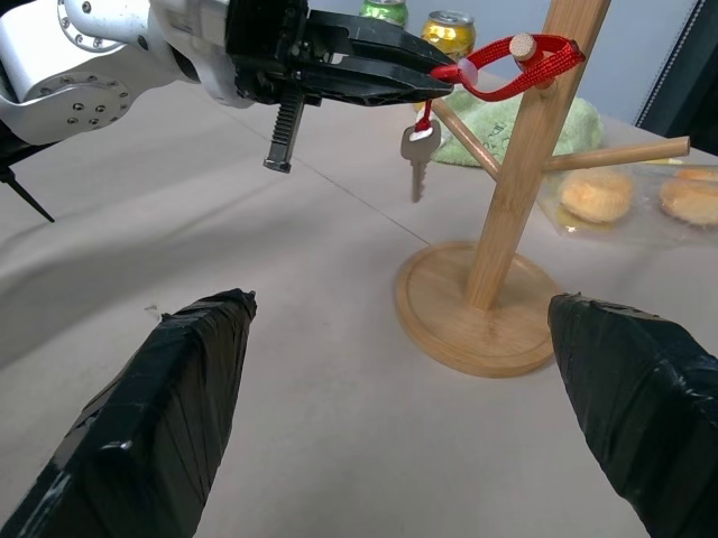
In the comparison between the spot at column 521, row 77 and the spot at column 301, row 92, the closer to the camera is the spot at column 521, row 77.
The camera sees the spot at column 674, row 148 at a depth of 7.6 inches.
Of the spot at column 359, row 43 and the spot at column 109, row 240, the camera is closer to the spot at column 359, row 43.
